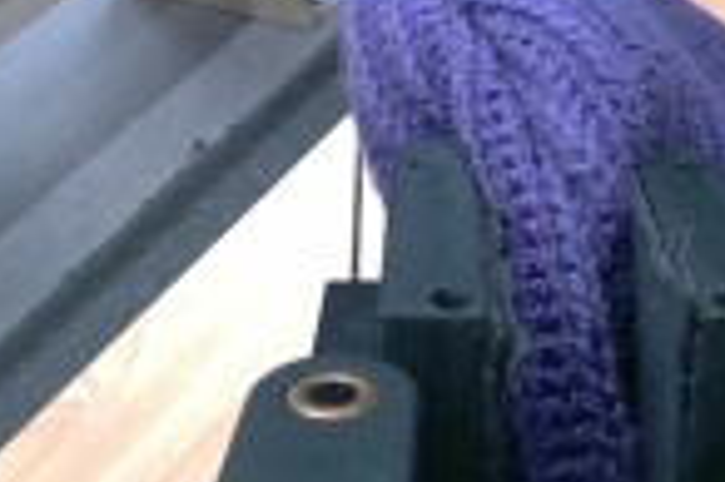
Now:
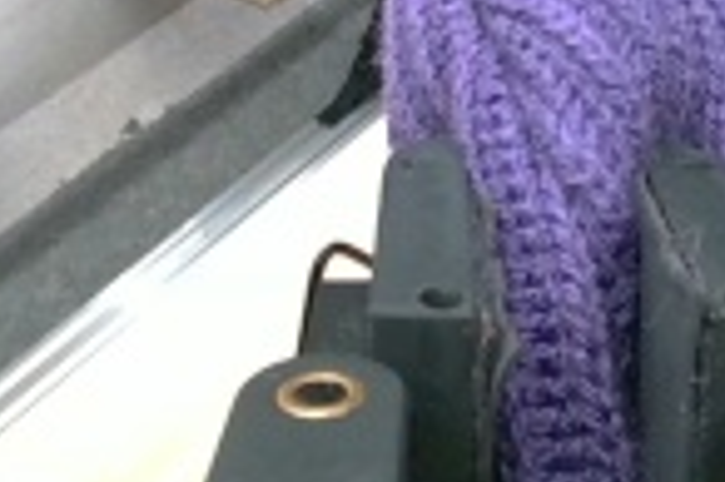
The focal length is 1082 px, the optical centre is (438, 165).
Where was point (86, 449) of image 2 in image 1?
[219, 298]
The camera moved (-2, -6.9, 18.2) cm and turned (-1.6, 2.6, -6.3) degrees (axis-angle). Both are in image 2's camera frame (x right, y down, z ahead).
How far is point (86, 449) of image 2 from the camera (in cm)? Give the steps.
Same point in image 1: (219, 298)
Lens distortion: small
With the camera's turn undone = (219, 298) rotated by (1.6, -2.6, 6.3) degrees = (156, 241)
Shift in y = 241 − 449 = -208 px
Pixels from centre = 241 − 165 = 76 px
Depth = (focal length × move down − pixels from centre × move ahead) ÷ shift = (1082 × (-6.9) − 76 × 18.2) ÷ (-208) = (-7465.8 − 1383.2) ÷ (-208) = -8849 ÷ (-208) = 42.5 cm
